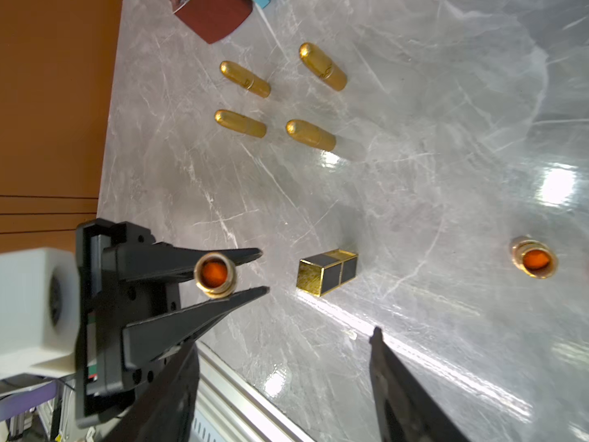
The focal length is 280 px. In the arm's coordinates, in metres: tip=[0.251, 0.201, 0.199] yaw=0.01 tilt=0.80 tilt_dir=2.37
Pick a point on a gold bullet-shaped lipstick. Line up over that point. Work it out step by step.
Gold bullet-shaped lipstick: pixel (234, 121)
Going straight down, the gripper lands at: (410, 271)
Error right in the picture ≈ -0.167 m
Error up in the picture ≈ 0.144 m
Picture right, in the arm's axes = (cos(yaw), sin(yaw)) = (cos(0.01), sin(0.01)) = (1.000, 0.010)
Picture up, in the arm's axes = (-sin(yaw), cos(yaw)) = (-0.010, 1.000)
Move = error right × picture right + error up × picture up = -0.167 × (1.000, 0.010) + 0.144 × (-0.010, 1.000) = (-0.168, 0.142) m
Target = tip + move = (0.251, 0.201) + (-0.168, 0.142) = (0.083, 0.343) m
Length of the move = √((-0.168)² + 0.142²) = 0.220 m
Lined up already (within 0.02 m)? 0.220 ≥ 0.02, so no
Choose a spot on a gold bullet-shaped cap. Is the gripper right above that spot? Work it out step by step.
Gold bullet-shaped cap: pixel (313, 56)
Going straight down, the gripper lands at: (410, 271)
Error right in the picture ≈ -0.060 m
Error up in the picture ≈ 0.175 m
Picture right, in the arm's axes = (cos(yaw), sin(yaw)) = (cos(0.01), sin(0.01)) = (1.000, 0.010)
Picture up, in the arm's axes = (-sin(yaw), cos(yaw)) = (-0.010, 1.000)
Move = error right × picture right + error up × picture up = -0.060 × (1.000, 0.010) + 0.175 × (-0.010, 1.000) = (-0.062, 0.174) m
Target = tip + move = (0.251, 0.201) + (-0.062, 0.174) = (0.189, 0.375) m
Length of the move = √((-0.062)² + 0.174²) = 0.185 m
Lined up (within 0.02 m)? 0.185 ≥ 0.02, so no
